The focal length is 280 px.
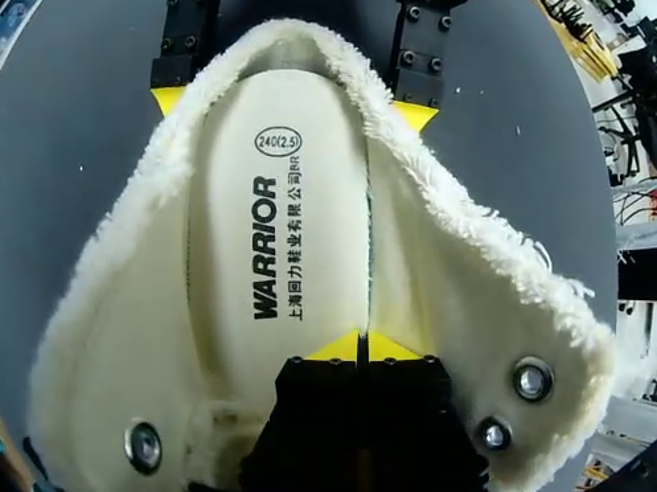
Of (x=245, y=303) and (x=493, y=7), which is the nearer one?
(x=245, y=303)

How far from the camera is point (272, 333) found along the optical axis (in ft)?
0.324

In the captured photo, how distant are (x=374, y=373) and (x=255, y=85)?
0.113 metres

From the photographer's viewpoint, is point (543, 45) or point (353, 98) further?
point (543, 45)

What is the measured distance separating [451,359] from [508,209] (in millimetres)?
105

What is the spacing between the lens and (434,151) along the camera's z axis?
0.426ft

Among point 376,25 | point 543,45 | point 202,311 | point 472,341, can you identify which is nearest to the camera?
point 472,341

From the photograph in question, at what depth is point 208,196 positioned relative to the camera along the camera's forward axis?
0.097 m

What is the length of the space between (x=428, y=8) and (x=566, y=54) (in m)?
0.254

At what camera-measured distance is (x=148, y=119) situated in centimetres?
11.3

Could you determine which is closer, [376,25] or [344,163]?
[344,163]

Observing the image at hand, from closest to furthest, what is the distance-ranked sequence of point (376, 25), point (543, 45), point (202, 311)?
point (202, 311), point (376, 25), point (543, 45)

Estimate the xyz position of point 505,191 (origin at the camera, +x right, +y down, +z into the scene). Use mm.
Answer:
(101, -31, 135)

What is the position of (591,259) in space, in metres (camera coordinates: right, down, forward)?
(0.204, 0.015, 0.147)

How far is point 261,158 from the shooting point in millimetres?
96

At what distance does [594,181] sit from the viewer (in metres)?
0.152

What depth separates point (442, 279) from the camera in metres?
0.075

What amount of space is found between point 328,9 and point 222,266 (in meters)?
0.158

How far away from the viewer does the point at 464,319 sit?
0.068 metres

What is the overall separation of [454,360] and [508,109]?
0.535 ft

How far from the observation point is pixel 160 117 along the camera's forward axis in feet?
0.372

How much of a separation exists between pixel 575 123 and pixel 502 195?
13.8 centimetres

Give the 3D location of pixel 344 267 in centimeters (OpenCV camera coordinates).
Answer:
(0.6, 0.8, 10.5)
